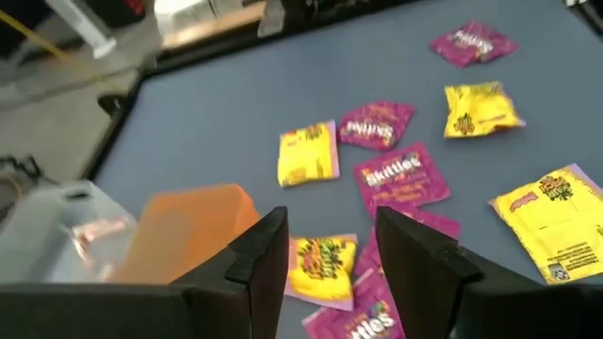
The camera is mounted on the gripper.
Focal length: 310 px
Query: How far ahead of your fingertips is the yellow packet located at [551, 210], counting only the way the gripper faces? Roughly is fine.
Result: About 13 cm, forward only.
Query: What lateral offset separates the yellow packet located at [551, 210] from the gripper's fingertips? Roughly is fine.
Result: It's 19 cm to the right.
